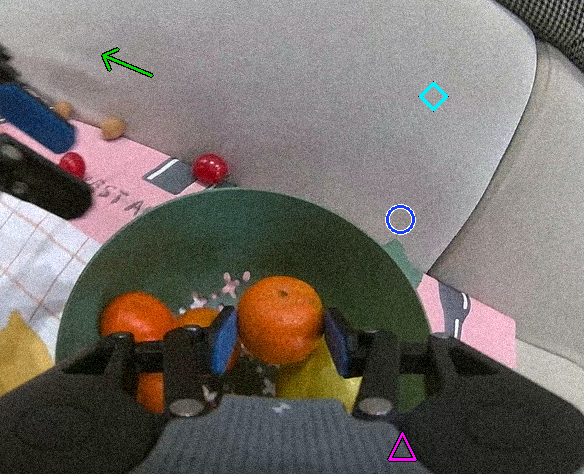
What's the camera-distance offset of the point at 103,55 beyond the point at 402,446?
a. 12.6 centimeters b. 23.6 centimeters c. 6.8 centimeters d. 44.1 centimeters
b
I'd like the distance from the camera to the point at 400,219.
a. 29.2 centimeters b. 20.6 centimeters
a
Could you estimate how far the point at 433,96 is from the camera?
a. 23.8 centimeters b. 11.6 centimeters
a
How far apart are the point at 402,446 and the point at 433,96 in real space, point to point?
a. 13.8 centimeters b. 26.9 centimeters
b
